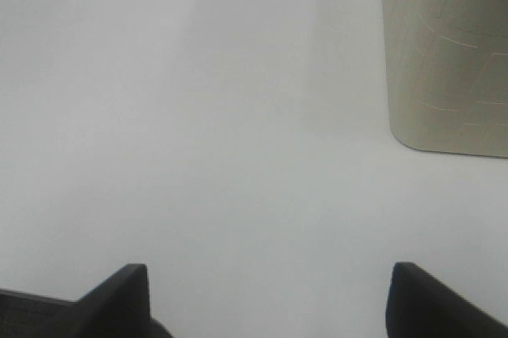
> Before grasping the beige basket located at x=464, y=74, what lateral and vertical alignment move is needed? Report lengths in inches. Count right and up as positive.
[+5.8, +1.5]
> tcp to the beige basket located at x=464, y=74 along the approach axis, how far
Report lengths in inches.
8.3
